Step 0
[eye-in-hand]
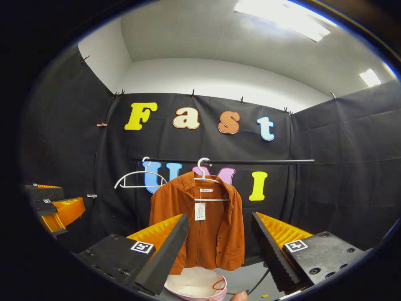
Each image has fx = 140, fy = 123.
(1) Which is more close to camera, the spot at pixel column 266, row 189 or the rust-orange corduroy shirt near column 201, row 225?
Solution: The rust-orange corduroy shirt near column 201, row 225, I think.
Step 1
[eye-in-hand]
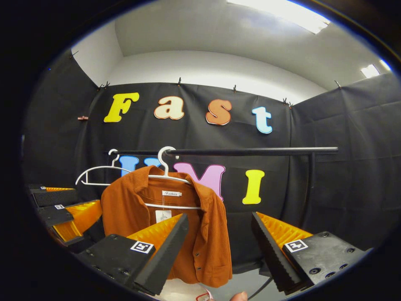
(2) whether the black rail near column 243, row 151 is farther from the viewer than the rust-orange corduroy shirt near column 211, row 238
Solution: No
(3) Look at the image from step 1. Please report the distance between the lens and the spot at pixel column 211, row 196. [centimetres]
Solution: The spot at pixel column 211, row 196 sits about 37.9 cm away.
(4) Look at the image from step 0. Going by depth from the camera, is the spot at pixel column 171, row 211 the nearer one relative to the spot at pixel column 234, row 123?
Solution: Yes
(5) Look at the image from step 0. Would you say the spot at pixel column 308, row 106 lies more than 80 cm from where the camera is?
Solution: Yes
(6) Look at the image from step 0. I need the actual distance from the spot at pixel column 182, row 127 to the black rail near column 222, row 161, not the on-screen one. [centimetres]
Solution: It's about 71.8 cm.
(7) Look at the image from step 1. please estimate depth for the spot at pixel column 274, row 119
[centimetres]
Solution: I'd say 105.2 cm.
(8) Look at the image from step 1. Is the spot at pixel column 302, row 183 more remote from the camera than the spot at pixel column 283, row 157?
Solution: No
